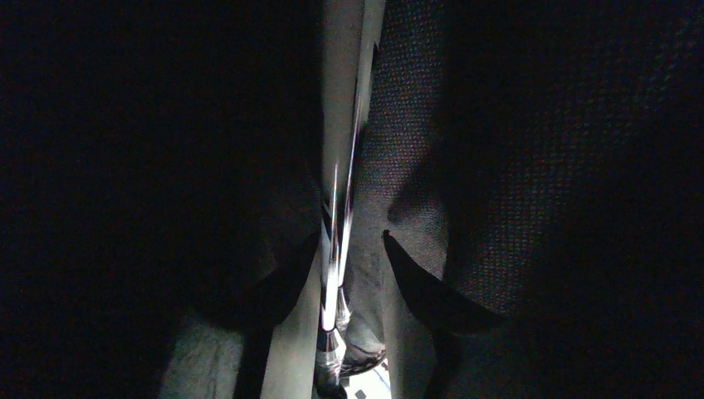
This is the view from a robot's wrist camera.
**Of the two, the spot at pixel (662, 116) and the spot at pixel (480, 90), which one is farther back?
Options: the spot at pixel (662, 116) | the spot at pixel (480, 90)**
the spot at pixel (480, 90)

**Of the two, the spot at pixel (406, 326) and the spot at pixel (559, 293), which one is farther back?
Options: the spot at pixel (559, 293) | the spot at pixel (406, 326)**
the spot at pixel (559, 293)

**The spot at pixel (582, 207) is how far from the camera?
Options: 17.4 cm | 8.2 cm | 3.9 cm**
8.2 cm

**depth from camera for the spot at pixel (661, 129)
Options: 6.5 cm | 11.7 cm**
6.5 cm

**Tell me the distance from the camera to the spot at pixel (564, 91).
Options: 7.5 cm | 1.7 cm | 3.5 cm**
7.5 cm

